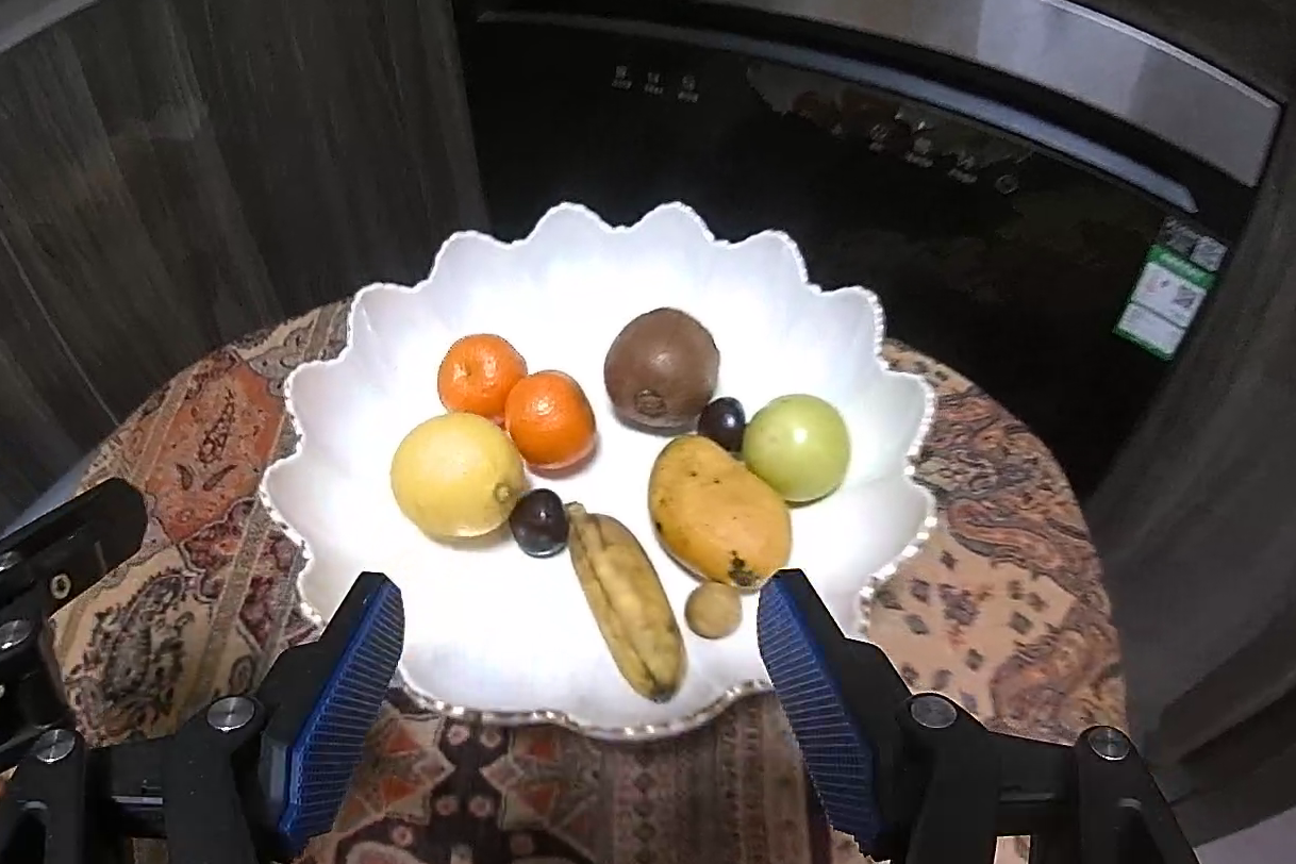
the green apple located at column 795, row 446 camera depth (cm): 26.5
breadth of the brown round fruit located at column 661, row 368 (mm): 54
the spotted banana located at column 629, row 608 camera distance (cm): 23.3
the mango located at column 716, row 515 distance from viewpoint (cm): 25.4
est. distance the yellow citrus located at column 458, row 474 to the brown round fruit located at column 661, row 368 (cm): 10.5
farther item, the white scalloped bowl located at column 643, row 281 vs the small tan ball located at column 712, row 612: white scalloped bowl
